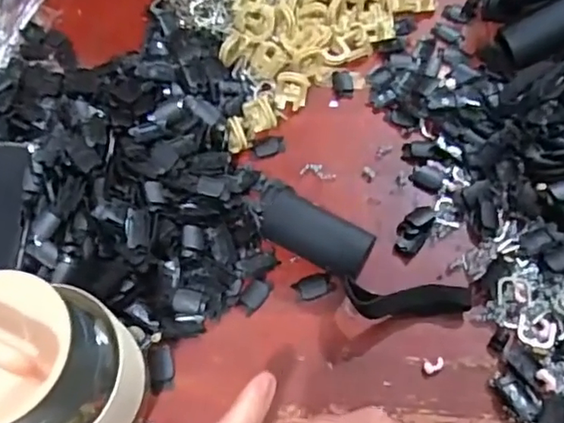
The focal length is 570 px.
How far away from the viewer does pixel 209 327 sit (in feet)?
1.07

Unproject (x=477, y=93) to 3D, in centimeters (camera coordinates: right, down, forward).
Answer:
(13.1, -7.9, 38.0)

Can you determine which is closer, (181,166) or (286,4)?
(181,166)

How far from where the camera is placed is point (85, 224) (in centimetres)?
32.7

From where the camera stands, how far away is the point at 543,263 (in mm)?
329

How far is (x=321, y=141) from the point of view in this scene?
0.38m

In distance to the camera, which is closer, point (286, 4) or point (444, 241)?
point (444, 241)

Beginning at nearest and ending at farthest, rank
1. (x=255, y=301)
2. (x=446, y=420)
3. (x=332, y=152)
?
1. (x=446, y=420)
2. (x=255, y=301)
3. (x=332, y=152)

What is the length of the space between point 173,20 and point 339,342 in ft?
0.86

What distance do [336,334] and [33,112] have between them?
9.53 inches

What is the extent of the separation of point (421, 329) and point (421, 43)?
21.0 centimetres

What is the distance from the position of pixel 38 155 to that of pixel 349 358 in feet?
0.73

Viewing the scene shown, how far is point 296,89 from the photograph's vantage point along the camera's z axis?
1.275 ft

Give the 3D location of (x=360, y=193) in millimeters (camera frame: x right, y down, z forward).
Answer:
(50, -11, 362)

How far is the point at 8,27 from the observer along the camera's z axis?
1.403 feet

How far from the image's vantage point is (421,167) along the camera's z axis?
0.36m

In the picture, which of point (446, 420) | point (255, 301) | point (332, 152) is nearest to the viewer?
point (446, 420)

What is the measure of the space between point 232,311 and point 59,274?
0.10m

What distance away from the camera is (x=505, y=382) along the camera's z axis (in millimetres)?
302

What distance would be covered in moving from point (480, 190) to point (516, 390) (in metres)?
0.12

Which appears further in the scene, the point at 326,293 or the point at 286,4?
the point at 286,4

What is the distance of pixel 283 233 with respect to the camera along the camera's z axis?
32.9 cm

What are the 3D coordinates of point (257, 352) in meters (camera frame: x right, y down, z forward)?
(-0.014, 0.079, 0.319)
